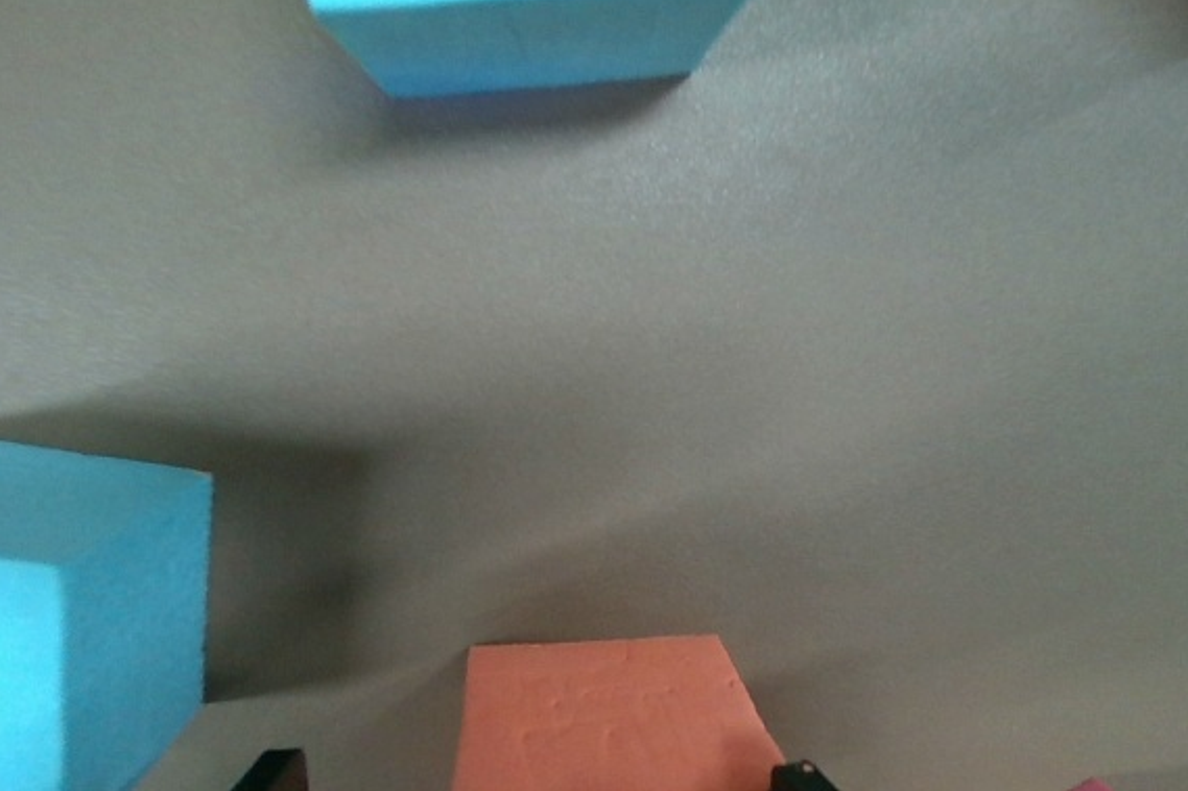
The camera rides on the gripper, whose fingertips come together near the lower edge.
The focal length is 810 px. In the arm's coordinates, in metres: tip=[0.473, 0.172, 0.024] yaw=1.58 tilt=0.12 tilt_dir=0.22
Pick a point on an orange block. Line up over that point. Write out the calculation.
Orange block: pixel (606, 783)
Where the gripper would land: (546, 756)
Offset right in the image ~ 0.011 m
Offset up in the image ~ 0.010 m (as if seen from straight overhead; perspective puts the point's pixel below the landing spot)
Image right, in the arm's axes = (cos(yaw), sin(yaw)) = (cos(1.58), sin(1.58)) = (-0.009, 1.000)
Image up, in the arm's axes = (-sin(yaw), cos(yaw)) = (-1.000, -0.009)
Move = offset right * image right + offset up * image up = 0.011 * (-0.009, 1.000) + 0.010 * (-1.000, -0.009) = (-0.010, 0.011) m
Goal = tip + move = (0.473, 0.172) + (-0.010, 0.011) = (0.463, 0.183) m
Length of the move = sqrt((-0.010)**2 + 0.011**2) = 0.015 m
Lined up before the move (within 0.02 m)? 0.015 < 0.02, so yes
